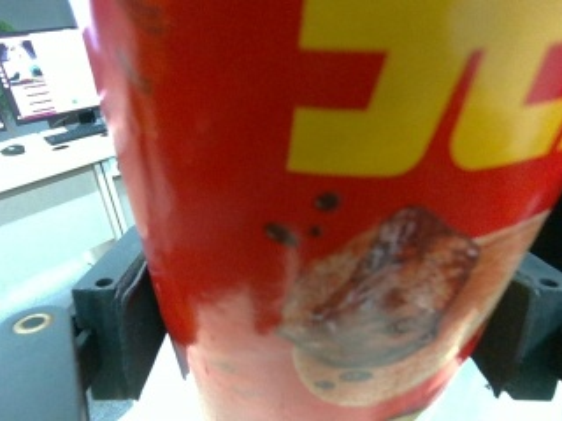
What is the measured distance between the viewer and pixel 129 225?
165.5 centimetres

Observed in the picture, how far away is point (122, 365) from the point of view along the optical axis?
7.4cm

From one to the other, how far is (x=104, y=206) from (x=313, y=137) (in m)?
1.695

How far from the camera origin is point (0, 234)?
4.312 feet

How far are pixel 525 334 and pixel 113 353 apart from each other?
8.1 cm

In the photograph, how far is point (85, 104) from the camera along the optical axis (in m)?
1.773

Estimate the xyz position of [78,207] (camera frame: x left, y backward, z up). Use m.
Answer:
(0.805, -1.491, 0.010)

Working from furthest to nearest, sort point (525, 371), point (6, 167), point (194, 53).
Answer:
point (6, 167) → point (525, 371) → point (194, 53)

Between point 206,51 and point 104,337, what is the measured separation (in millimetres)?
60

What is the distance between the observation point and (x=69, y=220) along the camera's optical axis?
4.843 ft

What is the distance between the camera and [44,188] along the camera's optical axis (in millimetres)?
1386

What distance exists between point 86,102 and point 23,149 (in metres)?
0.408

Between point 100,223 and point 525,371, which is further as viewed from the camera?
point 100,223

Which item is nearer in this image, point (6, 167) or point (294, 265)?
point (294, 265)

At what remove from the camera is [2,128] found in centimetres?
159.9

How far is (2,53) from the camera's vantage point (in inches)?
59.64

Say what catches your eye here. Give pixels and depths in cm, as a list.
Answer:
- crisp can (341, 202): 4.4 cm

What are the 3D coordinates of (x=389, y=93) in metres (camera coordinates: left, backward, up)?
(-0.010, -0.037, 0.011)
